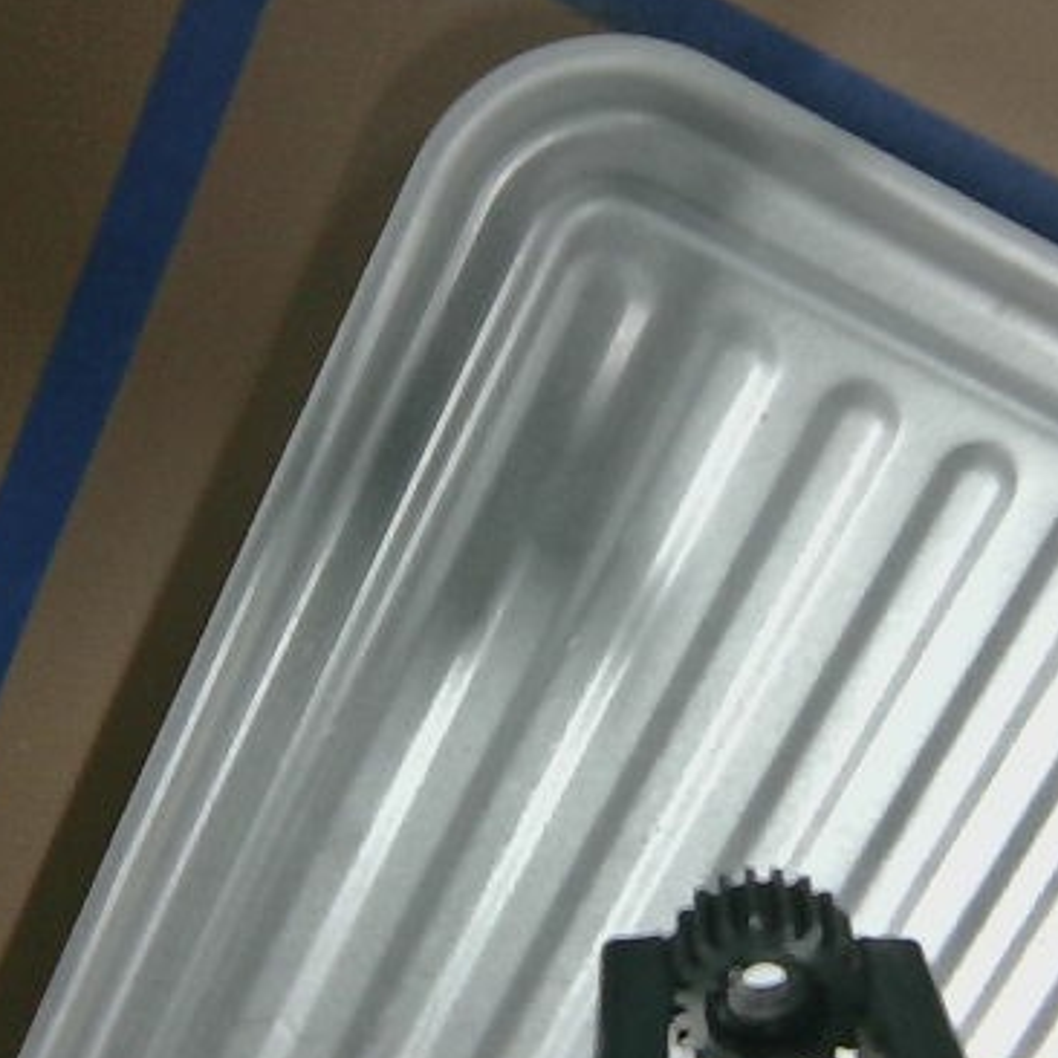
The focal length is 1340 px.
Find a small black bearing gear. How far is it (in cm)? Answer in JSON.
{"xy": [767, 961], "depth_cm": 14.8}
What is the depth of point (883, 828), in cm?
24.4
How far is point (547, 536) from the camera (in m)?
0.226
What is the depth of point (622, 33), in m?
0.210
